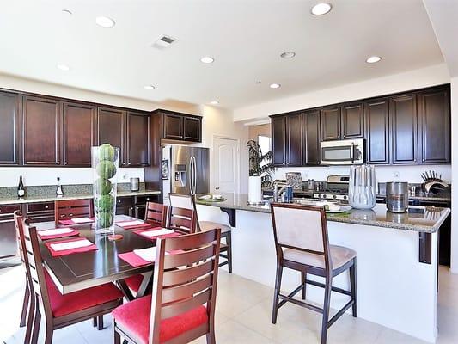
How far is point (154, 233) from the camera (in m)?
2.218
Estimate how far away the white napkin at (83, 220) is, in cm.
273.9
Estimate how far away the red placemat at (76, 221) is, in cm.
267.0
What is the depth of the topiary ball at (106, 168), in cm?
210.0
